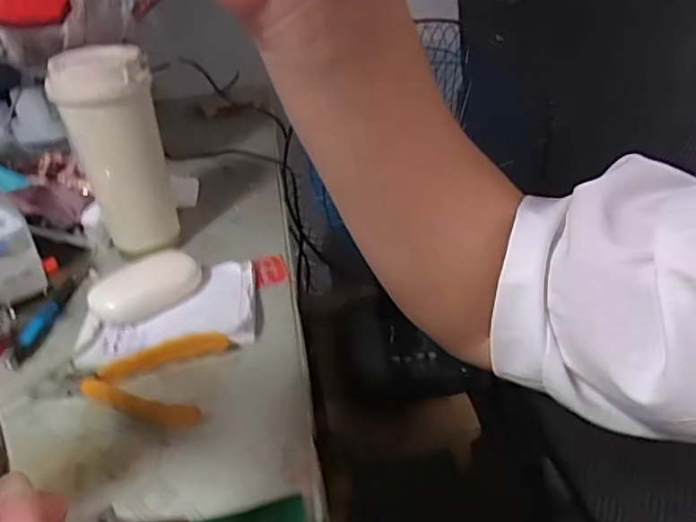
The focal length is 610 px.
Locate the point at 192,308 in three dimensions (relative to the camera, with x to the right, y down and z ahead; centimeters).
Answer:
(-13.0, 4.0, 51.0)

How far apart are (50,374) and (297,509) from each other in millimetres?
235

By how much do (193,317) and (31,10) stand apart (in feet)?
1.06

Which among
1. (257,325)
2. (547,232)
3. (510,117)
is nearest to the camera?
(547,232)

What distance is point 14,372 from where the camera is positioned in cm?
47.7

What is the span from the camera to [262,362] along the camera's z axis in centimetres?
46.5

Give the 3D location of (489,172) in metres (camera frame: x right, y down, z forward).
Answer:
(0.069, -0.043, 0.298)

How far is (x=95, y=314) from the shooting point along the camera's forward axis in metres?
0.51

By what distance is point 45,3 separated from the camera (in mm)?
556

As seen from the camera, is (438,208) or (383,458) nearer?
(438,208)

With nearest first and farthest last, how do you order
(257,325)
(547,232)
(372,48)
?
(372,48)
(547,232)
(257,325)

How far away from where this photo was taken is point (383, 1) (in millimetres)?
214

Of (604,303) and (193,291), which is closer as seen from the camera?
(604,303)

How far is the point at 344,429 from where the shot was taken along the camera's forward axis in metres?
0.89

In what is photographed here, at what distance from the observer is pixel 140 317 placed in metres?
0.51

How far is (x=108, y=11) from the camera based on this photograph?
1.949 ft

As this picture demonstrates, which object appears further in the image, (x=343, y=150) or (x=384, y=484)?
(x=384, y=484)

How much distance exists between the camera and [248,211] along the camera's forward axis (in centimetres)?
68.5

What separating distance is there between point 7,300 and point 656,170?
0.51 metres

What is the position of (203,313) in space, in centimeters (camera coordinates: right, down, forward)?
(-12.0, 4.3, 50.5)

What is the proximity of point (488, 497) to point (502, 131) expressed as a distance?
38.02 inches

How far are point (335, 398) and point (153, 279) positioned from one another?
44.9 centimetres
